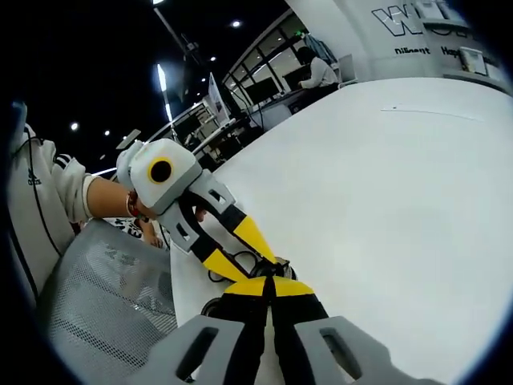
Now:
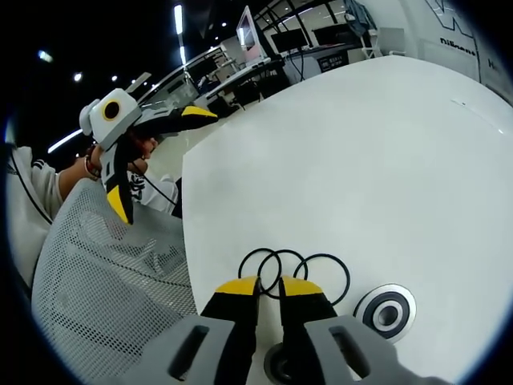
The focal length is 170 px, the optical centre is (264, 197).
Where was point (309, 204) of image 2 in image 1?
hidden
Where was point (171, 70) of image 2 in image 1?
[159, 127]
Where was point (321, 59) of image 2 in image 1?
[291, 105]
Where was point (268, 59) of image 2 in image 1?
[233, 120]
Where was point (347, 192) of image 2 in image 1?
[264, 212]
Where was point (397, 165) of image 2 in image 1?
[303, 185]
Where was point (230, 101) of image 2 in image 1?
[216, 157]
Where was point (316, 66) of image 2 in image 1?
[287, 113]
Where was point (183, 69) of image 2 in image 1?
[170, 126]
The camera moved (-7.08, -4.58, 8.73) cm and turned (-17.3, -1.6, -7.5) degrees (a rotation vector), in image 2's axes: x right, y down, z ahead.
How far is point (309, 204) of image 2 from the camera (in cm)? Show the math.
Match in image 1: hidden, so can't triangulate
Depth by eye ≈ 16.2 cm
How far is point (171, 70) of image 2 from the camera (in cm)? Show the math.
Match in image 1: (159, 127)
Lens distortion: too large to triangulate
Depth by eye ≈ 348.3 cm
